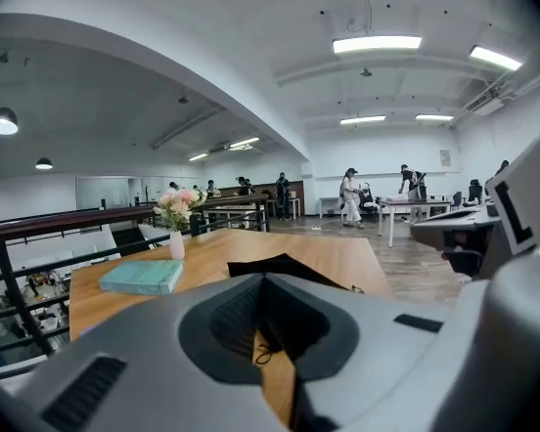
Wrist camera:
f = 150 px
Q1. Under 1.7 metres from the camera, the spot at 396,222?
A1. no

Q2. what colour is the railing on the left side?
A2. dark, mostly black with a brownish top

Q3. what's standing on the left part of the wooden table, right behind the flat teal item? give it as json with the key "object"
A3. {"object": "vase of flowers"}

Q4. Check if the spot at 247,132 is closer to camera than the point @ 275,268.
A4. no

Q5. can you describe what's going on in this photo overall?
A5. it's a wide view of a big white-walled room with bright ceiling lights, seen from just above a wooden table with a vase of flowers and a closed book or box on it. several people are standing or moving around in the background near some tables. grey and black robot parts fill the front of the view, and there's a dark railing on the left.

